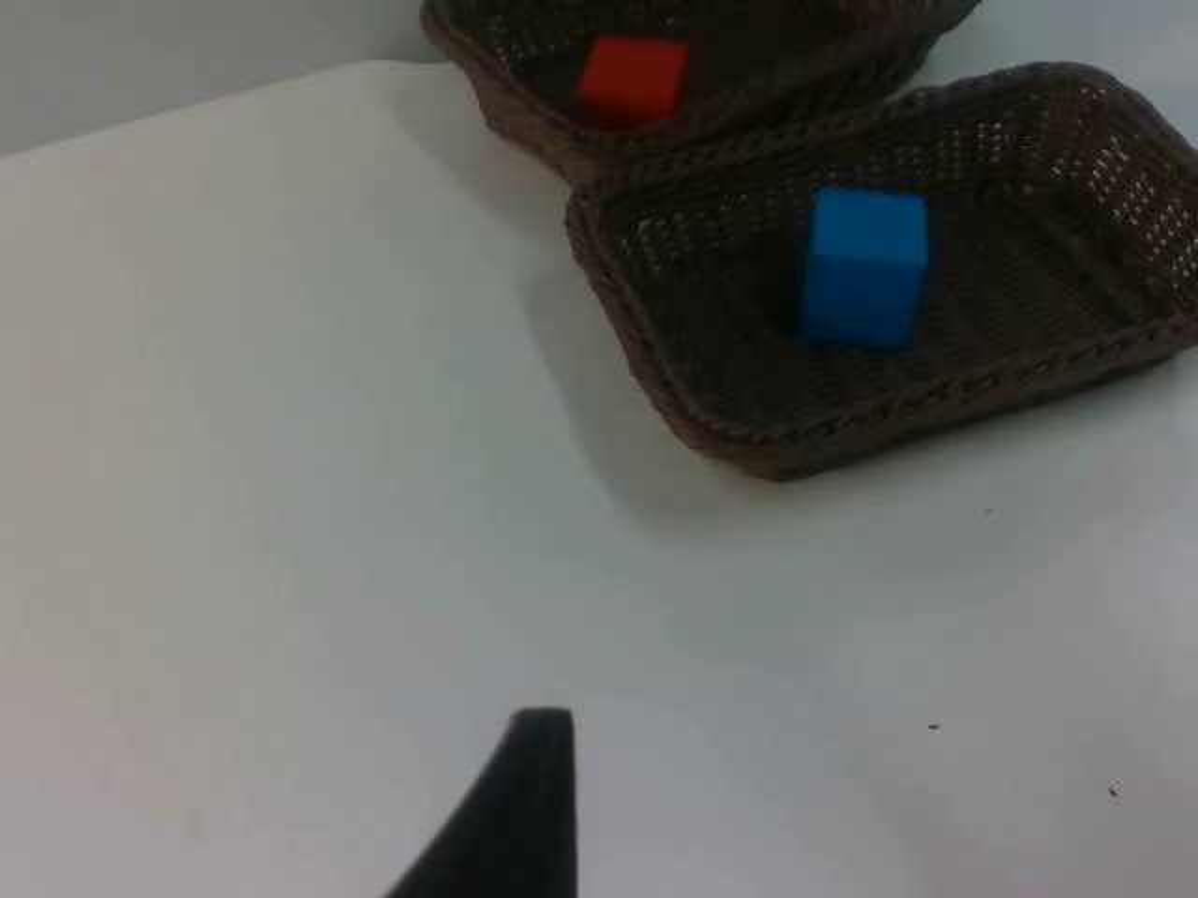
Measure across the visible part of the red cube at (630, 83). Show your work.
Physical size ≈ 5.2 cm
Edge pixels: (581, 79), (682, 89)
Size in the image = √((682 − 581)² + (89 − 79)²) = 101 px
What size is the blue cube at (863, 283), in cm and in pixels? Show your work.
Physical size ≈ 7.1 cm
Edge pixels: (857, 347), (874, 190)
Size in the image = √((874 − 857)² + (347 − 190)²) = 158 px
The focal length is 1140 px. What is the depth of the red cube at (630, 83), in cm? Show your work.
Depth = focal length × physical size / size in the image = 1140 × 5.2 / 101 = 58.7 cm
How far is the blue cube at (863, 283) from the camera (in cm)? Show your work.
Depth = focal length × physical size / size in the image = 1140 × 7.1 / 158 = 51.2 cm
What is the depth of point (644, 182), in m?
0.549
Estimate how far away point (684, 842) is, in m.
0.405
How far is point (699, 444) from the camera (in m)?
0.445
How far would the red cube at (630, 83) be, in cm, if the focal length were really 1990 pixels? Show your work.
Depth = focal length × physical size / size in the image = 1990 × 5.2 / 101 = 102.5 cm
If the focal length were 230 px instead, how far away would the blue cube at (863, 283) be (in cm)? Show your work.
Depth = focal length × physical size / size in the image = 230 × 7.1 / 158 = 10.3 cm
